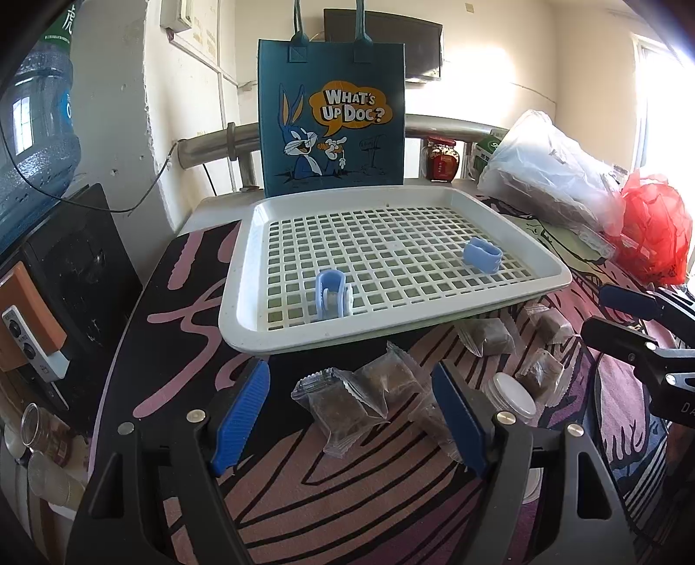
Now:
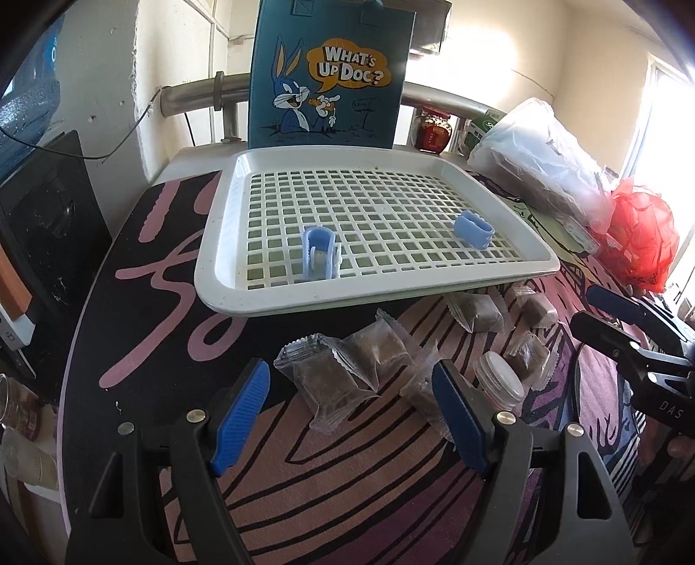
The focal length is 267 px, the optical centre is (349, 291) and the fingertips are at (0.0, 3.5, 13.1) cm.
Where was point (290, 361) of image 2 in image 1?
[306, 393]
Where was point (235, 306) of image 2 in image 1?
[255, 346]
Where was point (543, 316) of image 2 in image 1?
[556, 331]
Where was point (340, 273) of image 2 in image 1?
[353, 311]
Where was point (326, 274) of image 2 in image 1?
[338, 313]
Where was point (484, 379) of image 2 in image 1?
[493, 401]
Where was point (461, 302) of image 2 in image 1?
[471, 329]
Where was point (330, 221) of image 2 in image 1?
[343, 262]
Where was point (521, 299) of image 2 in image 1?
[534, 317]
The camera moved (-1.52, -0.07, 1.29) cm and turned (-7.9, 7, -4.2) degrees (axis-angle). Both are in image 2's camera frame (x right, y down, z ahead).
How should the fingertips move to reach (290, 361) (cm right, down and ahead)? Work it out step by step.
Match in image 1: (306, 393)
Lens distortion: small
With the camera's turn undone = (306, 393) rotated by (7.9, -7, 4.2) degrees = (268, 350)
Disparity in x = 268 − 290 = -22 px
Pixels from centre = 268 − 349 = -81 px
Depth = (focal length × move right − pixels from centre × move ahead) / disparity = (267 × (-1.52) − (-81) × 1.29) / (-22) = (-405.84 − (-104.49)) / (-22) = -301.35 / (-22) = 13.7 cm
Right of the camera = (x − centre x) × depth / focal length = (290 − 349) × 13.7 / 267 = -3.0 cm
Down from the camera = (y − centre y) × depth / focal length = (361 − 291) × 13.7 / 267 = 3.6 cm
From the fingertips = (right, down, depth) − fingertips = (-3.0, 3.6, 13.7) − (0.0, 3.5, 13.1) = (-3.0, 0.1, 0.6) cm
Between the fingers? maybe
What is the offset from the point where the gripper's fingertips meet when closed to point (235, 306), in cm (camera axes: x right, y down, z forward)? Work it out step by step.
Match in image 1: (255, 346)
Lens distortion: small
With the camera's turn undone = (255, 346) rotated by (7.9, -7, 4.2) degrees = (216, 302)
Disparity in x = 216 − 235 = -19 px
Pixels from centre = 216 − 349 = -133 px
Depth = (focal length × move right − pixels from centre × move ahead) / disparity = (267 × (-1.52) − (-133) × 1.29) / (-19) = (-405.84 − (-171.57)) / (-19) = -234.27 / (-19) = 12.3 cm
Right of the camera ≈ -5.6 cm
Down from the camera ≈ 0.7 cm
From the fingertips = (right, down, depth) − fingertips = (-5.6, 0.7, 12.3) − (0.0, 3.5, 13.1) = (-5.6, -2.8, -0.8) cm
Between the fingers? no
